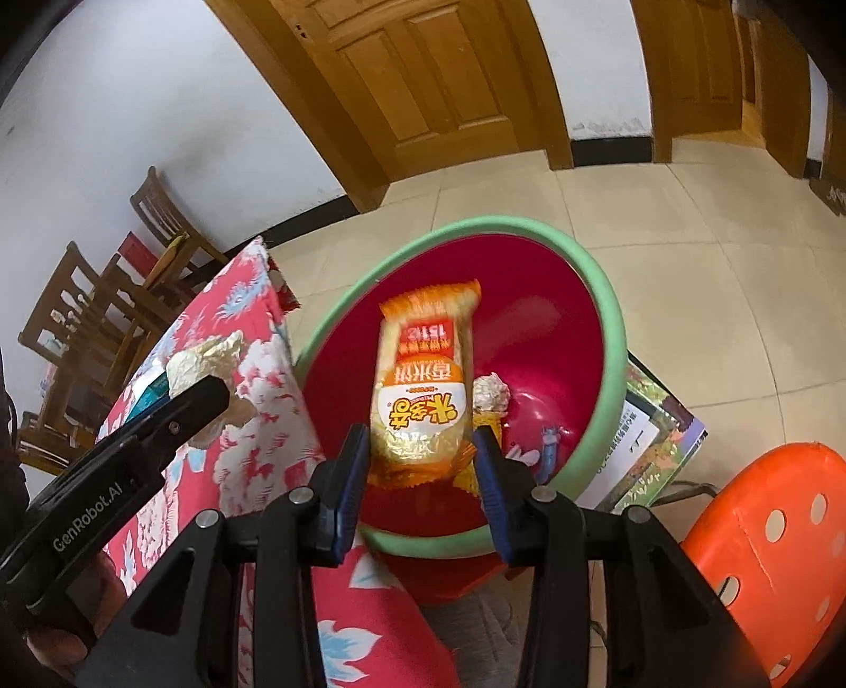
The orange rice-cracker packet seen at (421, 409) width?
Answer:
40 millimeters
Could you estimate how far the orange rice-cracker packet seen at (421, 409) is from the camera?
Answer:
123 millimeters
